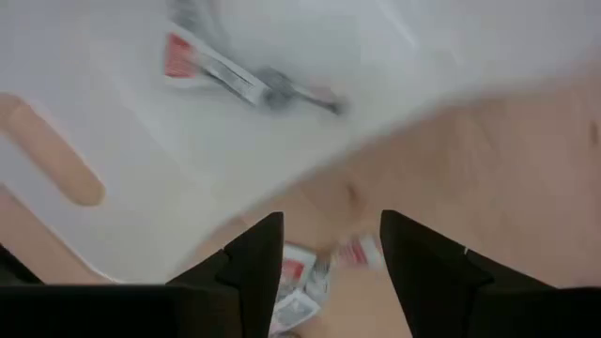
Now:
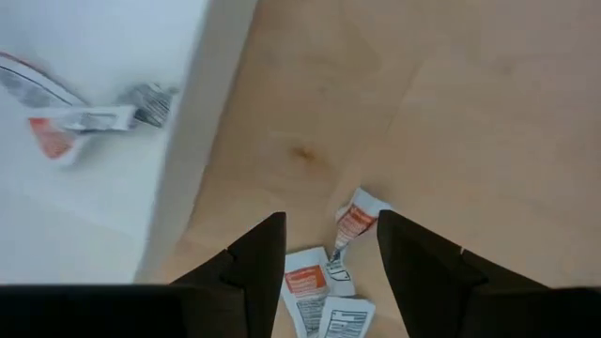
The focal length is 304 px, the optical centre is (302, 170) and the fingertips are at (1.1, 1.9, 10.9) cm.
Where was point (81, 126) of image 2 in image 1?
[216, 74]
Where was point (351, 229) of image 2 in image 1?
[348, 258]
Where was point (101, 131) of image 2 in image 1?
[228, 88]
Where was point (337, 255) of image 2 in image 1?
[327, 269]
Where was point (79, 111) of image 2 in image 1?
[220, 59]
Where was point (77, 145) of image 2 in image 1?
[197, 81]
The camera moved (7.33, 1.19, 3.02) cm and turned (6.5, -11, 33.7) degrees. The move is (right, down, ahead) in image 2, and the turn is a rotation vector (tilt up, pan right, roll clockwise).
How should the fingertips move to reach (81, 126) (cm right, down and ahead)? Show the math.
In image 1: (216, 74)
Lens distortion: small
Corrected for the turn = (216, 74) rotated by (-6.5, 11, -33.7) degrees = (248, 156)
Shift in x = 248 - 81 = 167 px
Pixels from centre = 248 - 302 = -54 px
Depth = (focal length * move right - pixels from centre * move ahead) / shift = (304 * 7.33 - (-54) * 3.02) / 167 = (2228.32 - (-163.08)) / 167 = 2391.4 / 167 = 14.3 cm
Right of the camera ≈ -10.6 cm
Down from the camera ≈ -2.1 cm
From the fingertips = (right, down, depth) - fingertips = (-10.6, -2.1, 14.3) - (1.1, 1.9, 10.9) = (-11.7, -4.0, 3.4) cm
Between the fingers? no
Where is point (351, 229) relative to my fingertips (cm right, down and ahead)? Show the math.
In image 1: (348, 258)
Lens distortion: small
Corrected for the turn = (348, 258) rotated by (-6.5, 11, -33.7) degrees = (467, 239)
Shift in x = 467 - 351 = 116 px
Pixels from centre = 467 - 302 = 165 px
Depth = (focal length * move right - pixels from centre * move ahead) / shift = (304 * 7.33 - 165 * 3.02) / 116 = (2228.32 - 498.3) / 116 = 1730.02 / 116 = 14.9 cm
Right of the camera = (x - centre x) * depth / focal length = (351 - 302) * 14.9 / 304 = 2.4 cm
Down from the camera = (y - centre y) * depth / focal length = (229 - 170) * 14.9 / 304 = 2.9 cm
From the fingertips = (right, down, depth) - fingertips = (2.4, 2.9, 14.9) - (1.1, 1.9, 10.9) = (1.3, 1.0, 4.0) cm
Between the fingers? no
